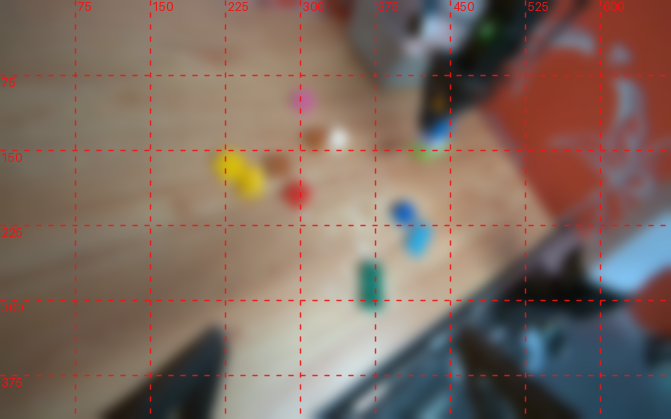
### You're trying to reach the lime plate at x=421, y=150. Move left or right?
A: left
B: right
B

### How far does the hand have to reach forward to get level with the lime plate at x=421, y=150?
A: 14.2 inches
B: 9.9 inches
A

